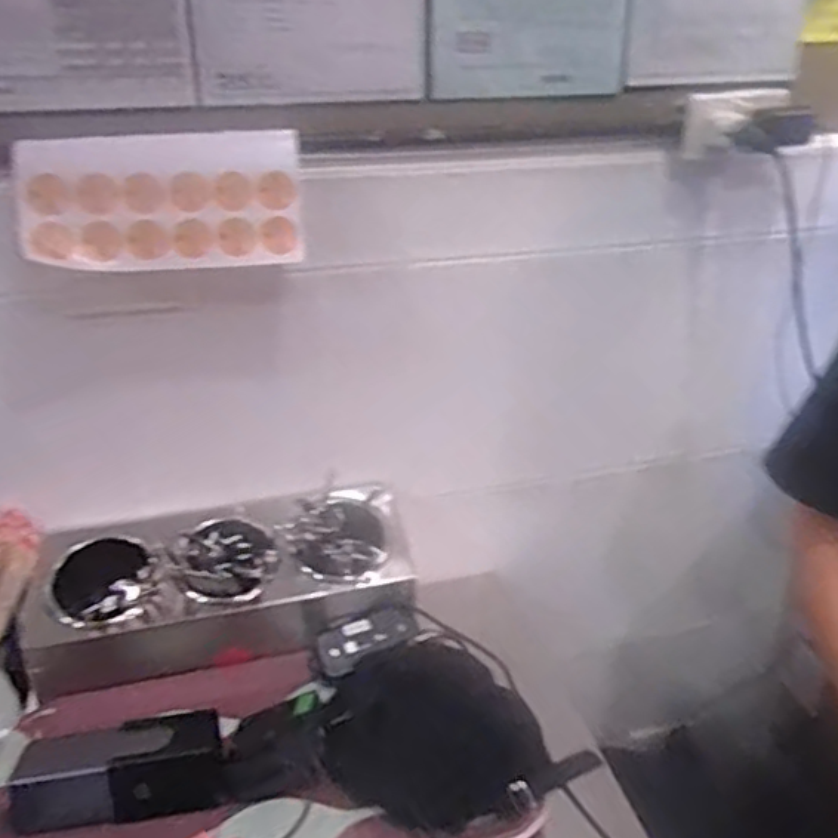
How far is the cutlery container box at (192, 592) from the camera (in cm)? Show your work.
Opposite edges: (21, 625), (410, 550)
Real span ~ 41.9 cm
Span in pixels = sqrt((410 - 21)**2 + (625 - 550)**2) = 396 px
Focal length ~ 830 px
Depth = focal length * real span / span in pixels = 830 * 41.9 / 396 = 87.8 cm
